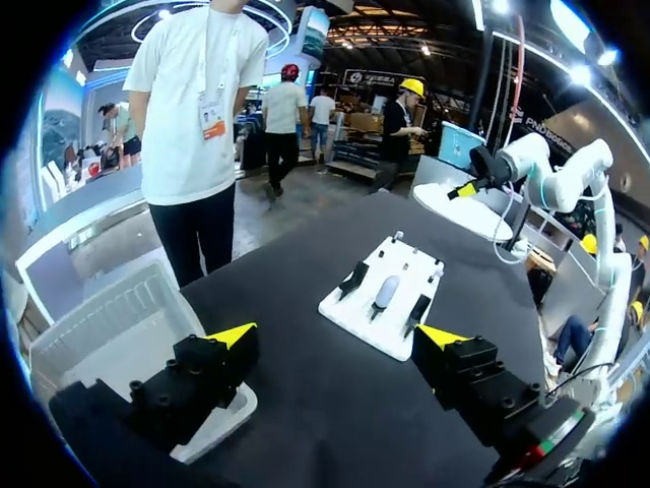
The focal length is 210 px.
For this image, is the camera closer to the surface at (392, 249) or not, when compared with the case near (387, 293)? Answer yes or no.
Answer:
No.
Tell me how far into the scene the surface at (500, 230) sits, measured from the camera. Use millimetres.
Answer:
882 mm from the camera.
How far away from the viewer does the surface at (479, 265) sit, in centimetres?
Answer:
It's about 50.8 cm away.
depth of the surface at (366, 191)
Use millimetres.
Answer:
Maybe 2905 mm.
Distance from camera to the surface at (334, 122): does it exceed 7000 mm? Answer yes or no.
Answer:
No.
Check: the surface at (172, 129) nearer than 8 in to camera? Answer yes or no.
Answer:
No.
